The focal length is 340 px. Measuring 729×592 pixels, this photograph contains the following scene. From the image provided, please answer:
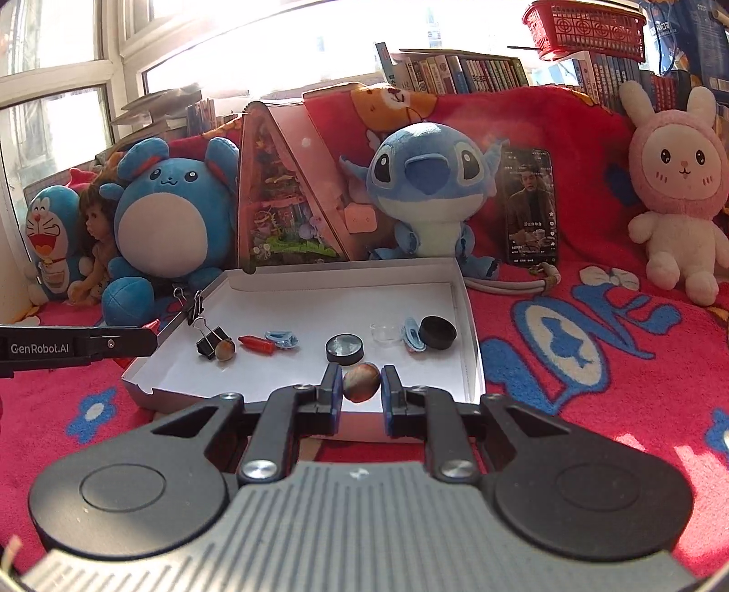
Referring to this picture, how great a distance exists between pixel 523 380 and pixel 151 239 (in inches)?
18.41

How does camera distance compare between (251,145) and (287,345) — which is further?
(251,145)

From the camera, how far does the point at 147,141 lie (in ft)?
1.246

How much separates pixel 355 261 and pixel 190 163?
28.2 cm

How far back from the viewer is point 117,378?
0.296 meters

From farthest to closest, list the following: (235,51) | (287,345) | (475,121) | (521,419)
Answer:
(235,51), (475,121), (287,345), (521,419)

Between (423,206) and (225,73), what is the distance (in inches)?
25.71

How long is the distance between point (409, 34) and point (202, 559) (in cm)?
75.5

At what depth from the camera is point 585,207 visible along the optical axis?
1.294 feet

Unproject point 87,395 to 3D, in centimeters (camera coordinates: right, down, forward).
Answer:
(-30.1, 11.6, 27.1)

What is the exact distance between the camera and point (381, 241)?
430 millimetres

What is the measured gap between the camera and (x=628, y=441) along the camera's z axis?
16.6 cm

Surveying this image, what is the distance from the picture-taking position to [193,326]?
35.9 centimetres

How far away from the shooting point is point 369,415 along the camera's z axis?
0.665ft

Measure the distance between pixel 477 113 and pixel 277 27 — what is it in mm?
517

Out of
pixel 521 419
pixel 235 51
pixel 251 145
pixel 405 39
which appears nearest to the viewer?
pixel 521 419

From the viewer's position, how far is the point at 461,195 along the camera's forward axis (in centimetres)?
35.4

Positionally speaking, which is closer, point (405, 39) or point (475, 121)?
point (475, 121)

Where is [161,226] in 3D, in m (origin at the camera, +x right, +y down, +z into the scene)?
(-0.269, -0.087, 0.397)

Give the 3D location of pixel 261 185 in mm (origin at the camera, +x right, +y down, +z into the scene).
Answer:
(-129, -137, 416)

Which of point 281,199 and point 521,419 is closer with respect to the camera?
point 521,419

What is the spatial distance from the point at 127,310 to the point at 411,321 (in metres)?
0.347

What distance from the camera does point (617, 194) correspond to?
0.380 m
